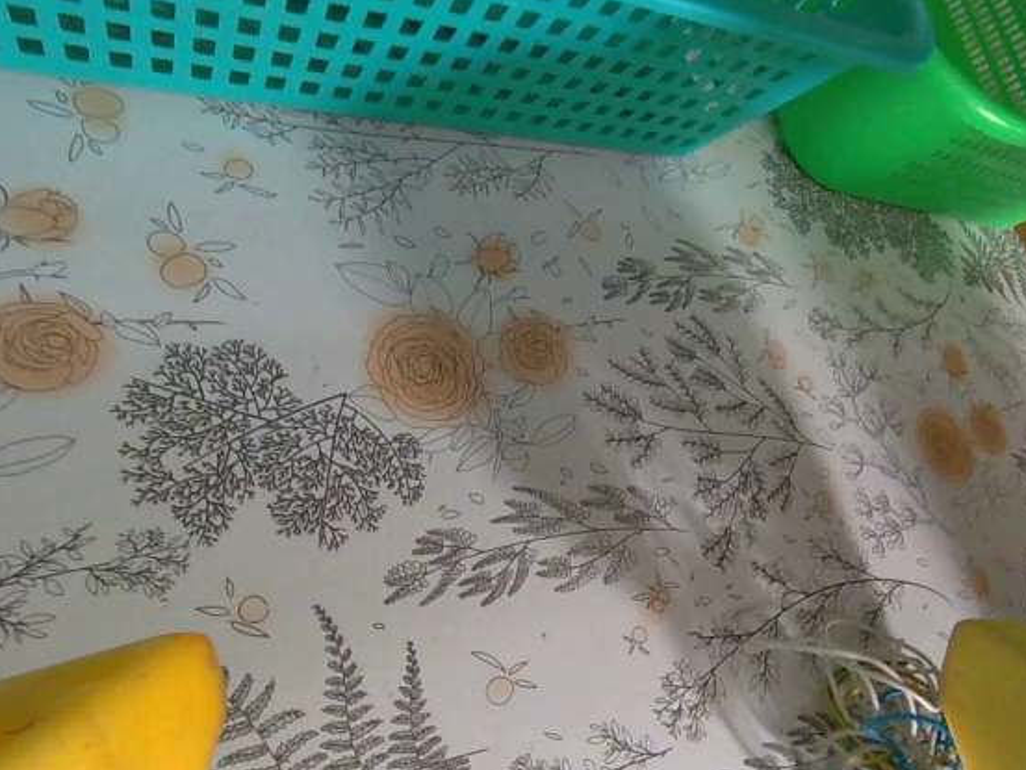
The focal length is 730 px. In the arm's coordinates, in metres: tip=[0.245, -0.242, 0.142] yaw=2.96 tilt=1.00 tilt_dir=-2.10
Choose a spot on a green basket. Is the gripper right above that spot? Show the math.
Green basket: at (1025, 121)
Where the gripper would land: (357, 713)
Error right in the image ≈ 0.220 m
Error up in the image ≈ 0.222 m
Image right, in the arm's axes = (cos(yaw), sin(yaw)) = (cos(2.96), sin(2.96)) = (-0.984, 0.181)
Image up, in the arm's axes = (-sin(yaw), cos(yaw)) = (-0.181, -0.984)
Move = error right · image right + error up · image up = 0.220 · (-0.984, 0.181) + 0.222 · (-0.181, -0.984) = (-0.257, -0.179) m
Goal = tip + move = (0.245, -0.242) + (-0.257, -0.179) = (-0.012, -0.421) m
Length of the move = √((-0.257)² + (-0.179)²) = 0.313 m
Lined up (within 0.02 m)? 0.313 ≥ 0.02, so no
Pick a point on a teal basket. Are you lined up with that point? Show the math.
Teal basket: at (620, 51)
Where the gripper would land: (357, 713)
Error right in the image ≈ 0.043 m
Error up in the image ≈ 0.195 m
Image right, in the arm's axes = (cos(yaw), sin(yaw)) = (cos(2.96), sin(2.96)) = (-0.984, 0.181)
Image up, in the arm's axes = (-sin(yaw), cos(yaw)) = (-0.181, -0.984)
Move = error right · image right + error up · image up = 0.043 · (-0.984, 0.181) + 0.195 · (-0.181, -0.984) = (-0.078, -0.184) m
Goal = tip + move = (0.245, -0.242) + (-0.078, -0.184) = (0.167, -0.426) m
Length of the move = √((-0.078)² + (-0.184)²) = 0.200 m
Lined up (within 0.02 m)? 0.200 ≥ 0.02, so no
